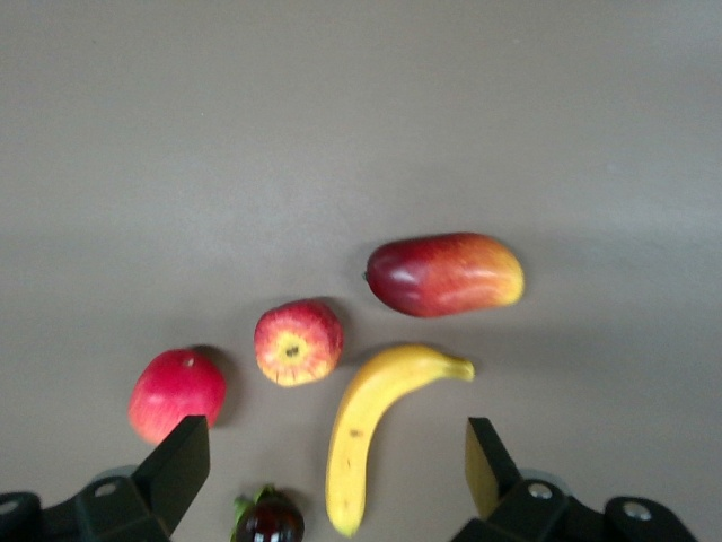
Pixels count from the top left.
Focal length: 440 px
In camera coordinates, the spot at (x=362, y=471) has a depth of 37 cm.
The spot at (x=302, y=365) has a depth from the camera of 34 cm.
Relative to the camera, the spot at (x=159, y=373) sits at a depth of 35 cm.
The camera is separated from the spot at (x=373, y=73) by 37 cm.
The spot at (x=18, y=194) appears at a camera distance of 41 cm.
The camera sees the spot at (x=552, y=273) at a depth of 37 cm.
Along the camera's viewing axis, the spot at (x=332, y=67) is 37 cm out.
